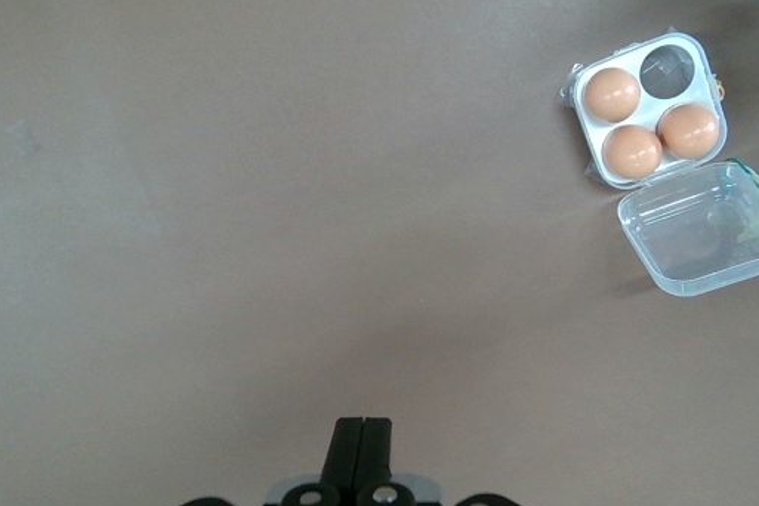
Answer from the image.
In camera coordinates, the orange-brown egg at (688, 127) has a depth of 17 inches.
